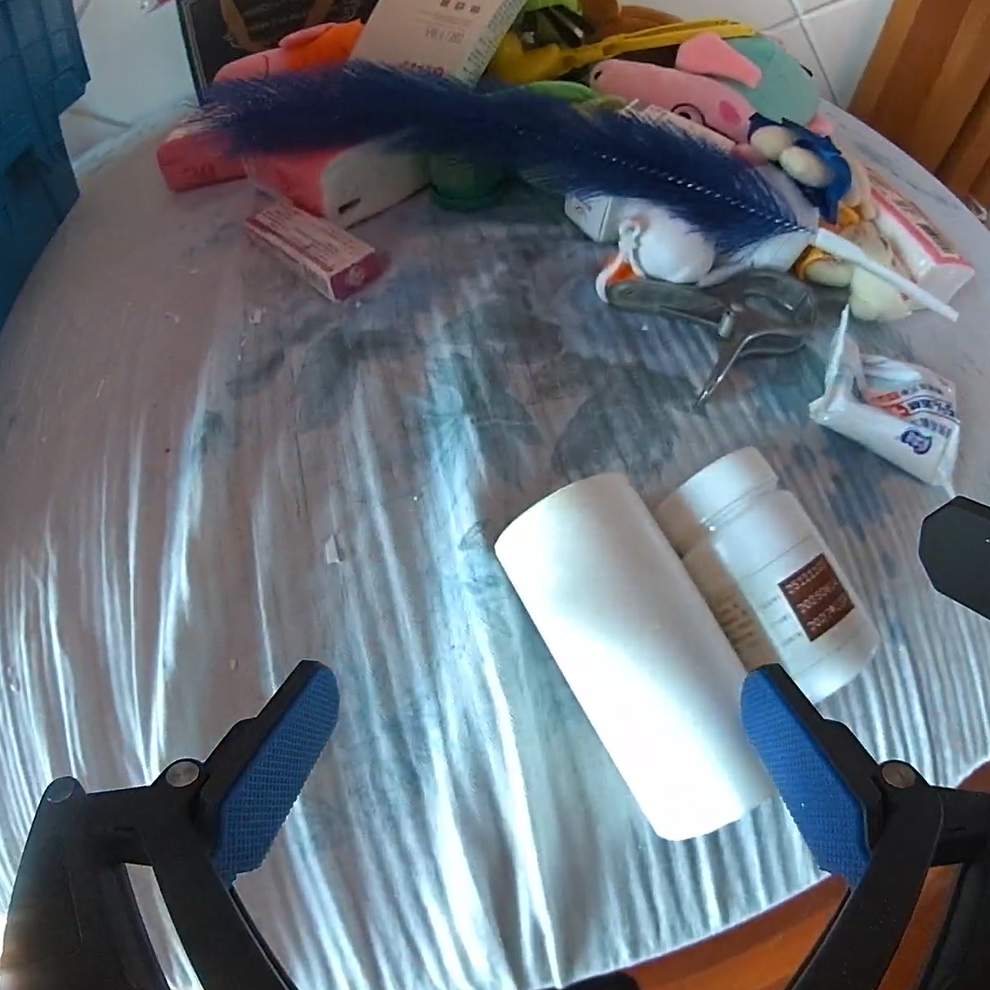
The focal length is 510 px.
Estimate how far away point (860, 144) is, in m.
0.419
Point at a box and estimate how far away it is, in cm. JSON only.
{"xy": [325, 255], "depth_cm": 20.3}
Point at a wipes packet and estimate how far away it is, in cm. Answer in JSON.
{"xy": [893, 406], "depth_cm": 19.6}
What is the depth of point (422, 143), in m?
0.192
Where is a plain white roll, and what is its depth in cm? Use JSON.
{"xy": [642, 654], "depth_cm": 12.3}
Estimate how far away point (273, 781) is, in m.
0.074
